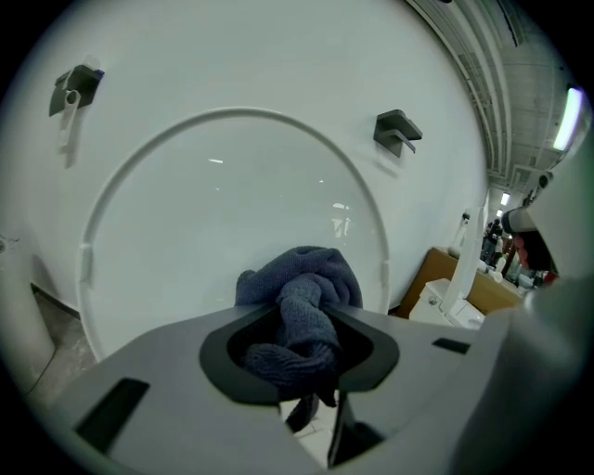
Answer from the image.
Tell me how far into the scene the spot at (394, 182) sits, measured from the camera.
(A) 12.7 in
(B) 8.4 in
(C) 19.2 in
(C) 19.2 in
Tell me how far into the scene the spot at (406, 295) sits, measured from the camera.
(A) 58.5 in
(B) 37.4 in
(B) 37.4 in
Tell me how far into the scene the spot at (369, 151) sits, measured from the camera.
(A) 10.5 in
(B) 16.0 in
(B) 16.0 in
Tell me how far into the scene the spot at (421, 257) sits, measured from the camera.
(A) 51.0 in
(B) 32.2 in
(B) 32.2 in
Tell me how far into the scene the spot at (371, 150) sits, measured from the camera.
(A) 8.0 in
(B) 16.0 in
(B) 16.0 in
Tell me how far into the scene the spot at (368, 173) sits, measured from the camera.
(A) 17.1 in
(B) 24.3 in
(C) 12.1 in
(A) 17.1 in
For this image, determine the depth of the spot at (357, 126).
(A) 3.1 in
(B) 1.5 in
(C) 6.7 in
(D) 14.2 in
(D) 14.2 in
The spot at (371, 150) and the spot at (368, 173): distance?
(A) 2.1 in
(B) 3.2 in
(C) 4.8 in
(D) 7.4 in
(B) 3.2 in
